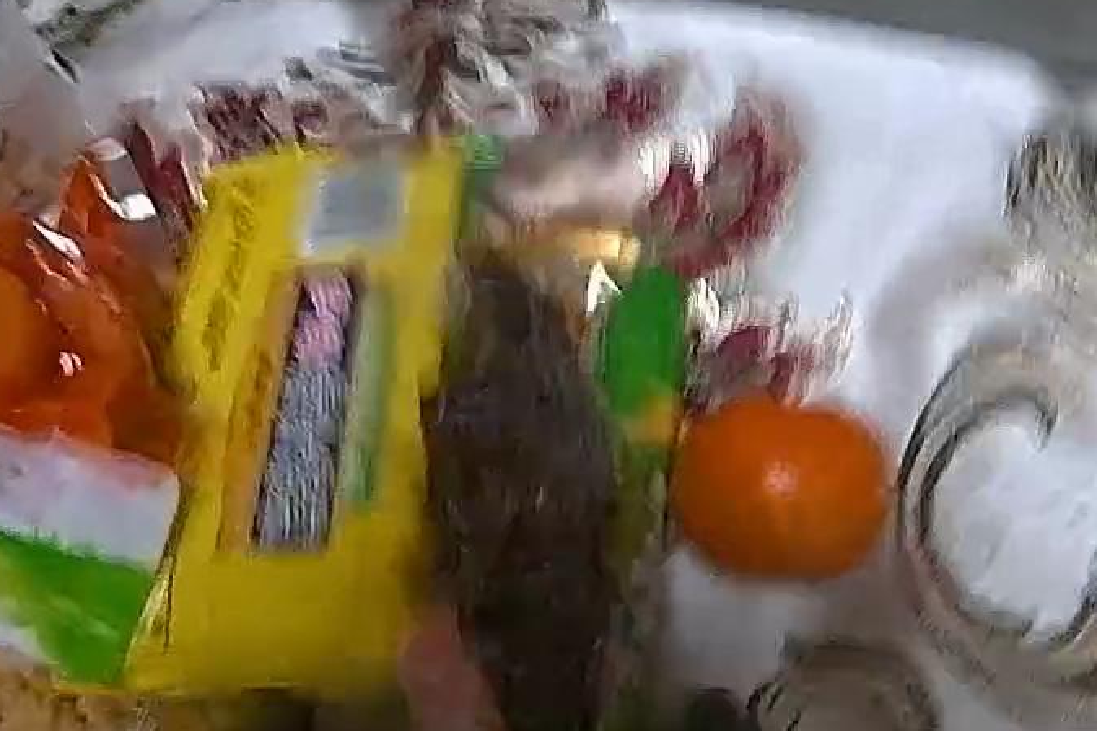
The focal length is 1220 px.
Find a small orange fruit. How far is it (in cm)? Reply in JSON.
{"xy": [778, 489], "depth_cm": 17.3}
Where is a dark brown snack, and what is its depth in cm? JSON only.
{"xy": [523, 507], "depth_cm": 16.8}
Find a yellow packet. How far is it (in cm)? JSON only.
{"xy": [298, 424], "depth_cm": 17.9}
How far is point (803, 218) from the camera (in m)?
0.215
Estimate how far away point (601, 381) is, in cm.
18.9
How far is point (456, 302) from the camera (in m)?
0.189
